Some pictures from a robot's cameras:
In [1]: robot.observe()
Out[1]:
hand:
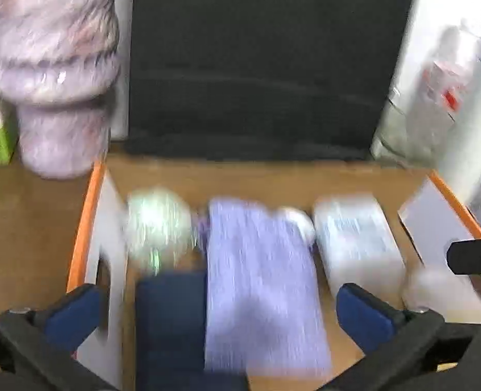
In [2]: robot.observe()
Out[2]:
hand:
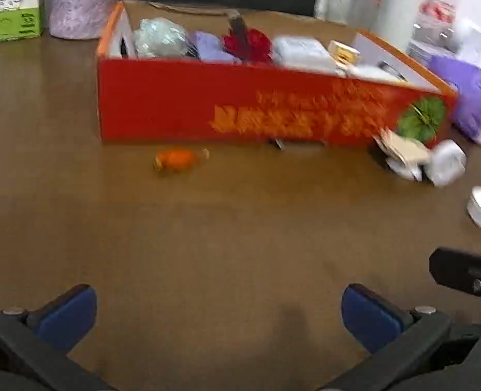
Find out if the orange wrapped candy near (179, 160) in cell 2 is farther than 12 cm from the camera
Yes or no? Yes.
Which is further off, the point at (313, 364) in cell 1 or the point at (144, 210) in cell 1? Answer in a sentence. Looking at the point at (313, 364) in cell 1 and the point at (144, 210) in cell 1, the one further back is the point at (144, 210) in cell 1.
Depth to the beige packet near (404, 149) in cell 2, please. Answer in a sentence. The camera is separated from the beige packet near (404, 149) in cell 2 by 32.0 cm.
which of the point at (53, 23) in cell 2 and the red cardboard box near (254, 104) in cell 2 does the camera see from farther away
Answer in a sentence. Of the point at (53, 23) in cell 2 and the red cardboard box near (254, 104) in cell 2, the one farther from the camera is the point at (53, 23) in cell 2.
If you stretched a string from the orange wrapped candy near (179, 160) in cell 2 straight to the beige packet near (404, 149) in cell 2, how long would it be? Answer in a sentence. Going straight from the orange wrapped candy near (179, 160) in cell 2 to the beige packet near (404, 149) in cell 2 covers 19.4 cm.
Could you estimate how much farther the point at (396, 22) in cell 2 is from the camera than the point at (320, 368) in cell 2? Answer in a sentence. From the camera, the point at (396, 22) in cell 2 is more distant than the point at (320, 368) in cell 2 by 35.1 cm.
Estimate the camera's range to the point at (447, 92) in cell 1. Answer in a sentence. The point at (447, 92) in cell 1 is at a depth of 43.6 cm.
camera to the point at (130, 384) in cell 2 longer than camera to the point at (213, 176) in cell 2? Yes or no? No.
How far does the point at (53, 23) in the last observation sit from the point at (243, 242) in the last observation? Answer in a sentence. Measured point to point, the point at (243, 242) in the last observation and the point at (53, 23) in the last observation are 48.0 cm apart.
